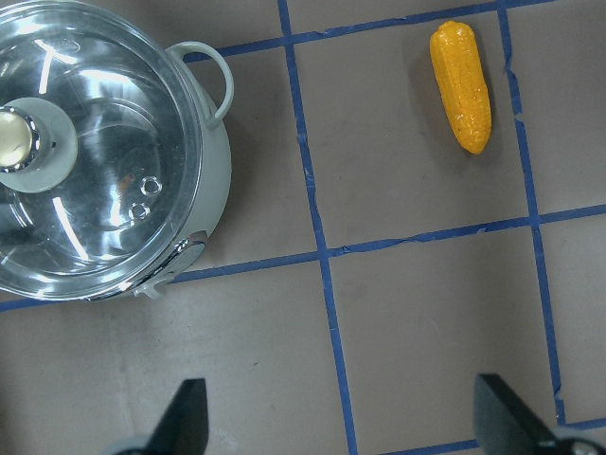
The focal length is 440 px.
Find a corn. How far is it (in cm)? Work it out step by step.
Position in the image: (453, 47)
Edges: (446, 21), (479, 153)
Size in the image = √((479 - 446)² + (153 - 21)²) = 136 px
Real size ≈ 13.8 cm
Distance = focal length × real size / size in the image = 440 × 13.8 / 136 = 44.6 cm
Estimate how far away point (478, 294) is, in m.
0.484
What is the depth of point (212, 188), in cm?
37.6
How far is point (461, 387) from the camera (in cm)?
48.7
